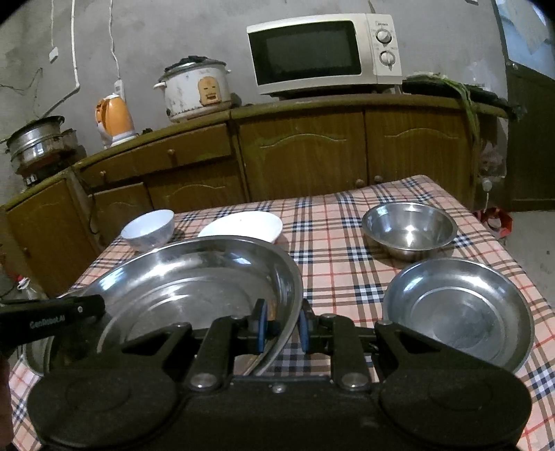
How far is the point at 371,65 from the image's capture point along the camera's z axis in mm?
604

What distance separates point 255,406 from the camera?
0.154 feet

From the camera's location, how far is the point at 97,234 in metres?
1.004

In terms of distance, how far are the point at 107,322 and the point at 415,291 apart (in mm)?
353

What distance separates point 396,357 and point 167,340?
0.233 ft

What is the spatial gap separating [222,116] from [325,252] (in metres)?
0.528

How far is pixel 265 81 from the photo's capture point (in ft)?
2.257

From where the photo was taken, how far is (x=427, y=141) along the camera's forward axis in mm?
635

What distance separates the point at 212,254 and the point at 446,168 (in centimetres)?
77.2

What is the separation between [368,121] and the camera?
2.104 ft

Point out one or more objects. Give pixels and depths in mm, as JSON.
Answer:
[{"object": "large steel plate", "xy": [194, 288], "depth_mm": 215}]

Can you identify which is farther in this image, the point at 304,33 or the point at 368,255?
the point at 304,33

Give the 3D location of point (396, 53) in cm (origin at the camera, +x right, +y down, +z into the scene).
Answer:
(35.9, -57.6, 56.4)

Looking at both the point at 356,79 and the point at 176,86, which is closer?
the point at 356,79

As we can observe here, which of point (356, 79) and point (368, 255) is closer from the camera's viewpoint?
point (368, 255)

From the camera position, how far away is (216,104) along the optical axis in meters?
0.849

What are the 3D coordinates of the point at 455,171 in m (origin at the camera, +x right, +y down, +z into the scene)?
(0.564, -0.228, 0.662)

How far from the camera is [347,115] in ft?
2.114
